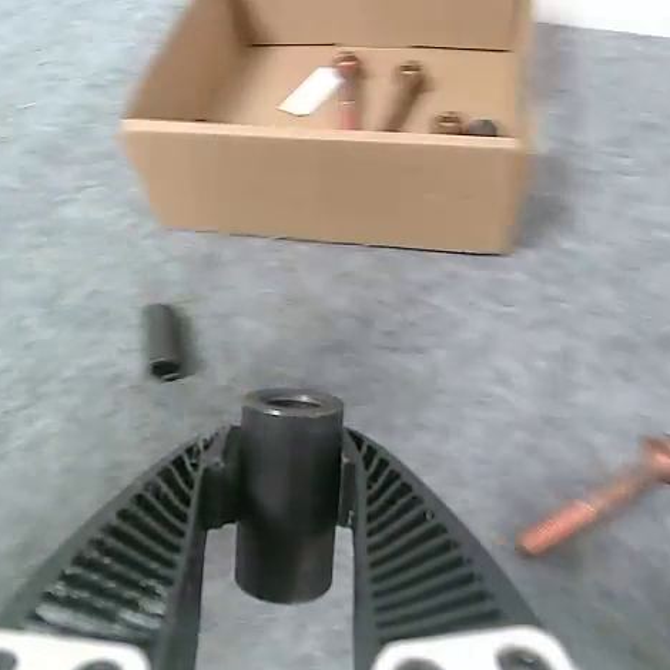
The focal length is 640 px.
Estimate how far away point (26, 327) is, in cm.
32.2
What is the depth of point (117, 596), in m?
0.083
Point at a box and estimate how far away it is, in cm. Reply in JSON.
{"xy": [225, 161], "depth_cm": 30.5}
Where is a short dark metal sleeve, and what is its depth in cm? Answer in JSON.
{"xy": [291, 432], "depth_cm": 11.6}
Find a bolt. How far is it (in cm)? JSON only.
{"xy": [669, 456], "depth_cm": 24.2}
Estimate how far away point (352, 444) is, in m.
0.127
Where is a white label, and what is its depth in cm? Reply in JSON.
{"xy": [324, 81], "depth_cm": 41.6}
